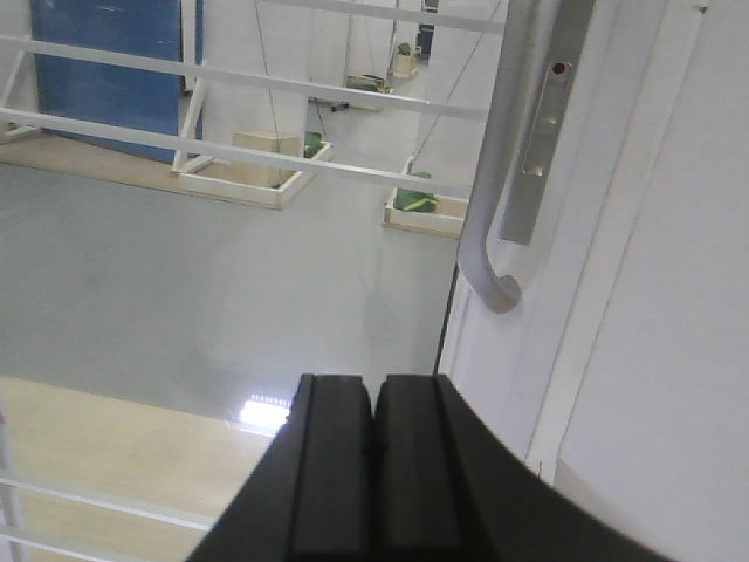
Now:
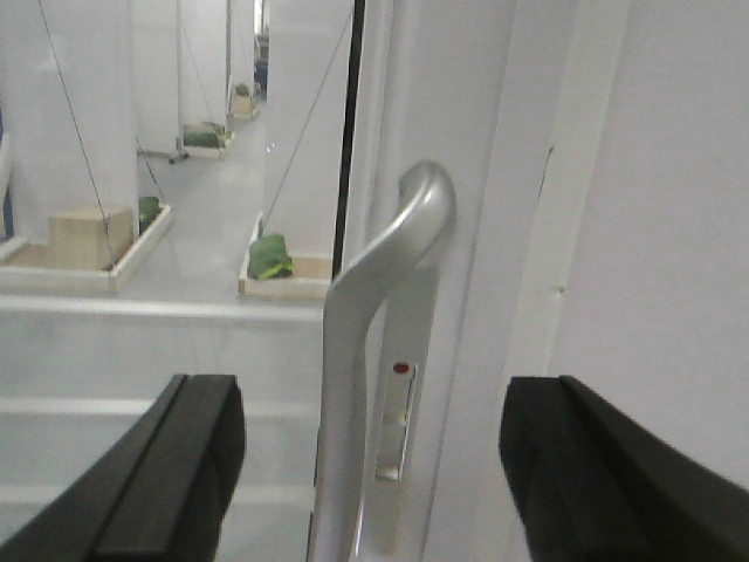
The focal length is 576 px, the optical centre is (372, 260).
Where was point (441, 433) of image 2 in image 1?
[581, 150]
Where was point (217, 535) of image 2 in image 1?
on the gripper
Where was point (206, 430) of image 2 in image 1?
on the gripper
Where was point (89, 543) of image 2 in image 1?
on the gripper
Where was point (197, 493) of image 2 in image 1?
on the gripper
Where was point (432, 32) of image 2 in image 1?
out of view
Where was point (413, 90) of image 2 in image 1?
out of view
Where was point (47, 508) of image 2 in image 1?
on the gripper
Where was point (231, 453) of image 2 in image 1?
on the gripper
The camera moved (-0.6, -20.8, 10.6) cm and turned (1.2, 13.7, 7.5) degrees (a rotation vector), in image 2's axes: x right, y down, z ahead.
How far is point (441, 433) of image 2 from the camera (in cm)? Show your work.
Match in image 1: (581, 150)
Lens distortion: small
Without the rotation = (581, 150) rotated by (-1.2, -13.7, -7.5) degrees = (421, 152)
Disparity in y = 152 − 433 = -281 px
Pixels from centre = 152 − 260 = -108 px
Depth = (focal length × move down − pixels from centre × move ahead) / disparity = (576 × (-20.8) − (-108) × 10.6) / (-281) = (-11980.8 − (-1144.8)) / (-281) = -10836 / (-281) = 38.6 cm
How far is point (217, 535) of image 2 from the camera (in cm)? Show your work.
Match in image 1: it moves with the camera, so can't triangulate
Estimated depth ≈ 9.6 cm
